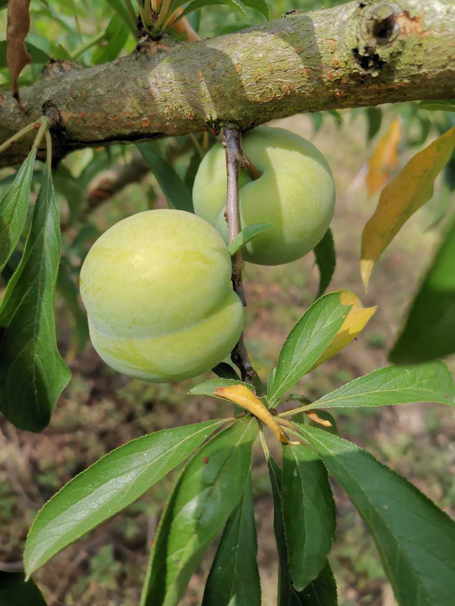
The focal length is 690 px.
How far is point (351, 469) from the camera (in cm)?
19.9
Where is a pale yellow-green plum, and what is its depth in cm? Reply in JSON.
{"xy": [161, 296], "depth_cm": 20.2}
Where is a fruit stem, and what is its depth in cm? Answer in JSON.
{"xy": [232, 232], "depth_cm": 21.7}
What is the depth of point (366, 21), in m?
0.195
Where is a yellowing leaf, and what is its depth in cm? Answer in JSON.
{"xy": [347, 325], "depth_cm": 24.1}
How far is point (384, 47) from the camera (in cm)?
19.4
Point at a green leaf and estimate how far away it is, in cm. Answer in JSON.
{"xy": [109, 487], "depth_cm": 20.1}
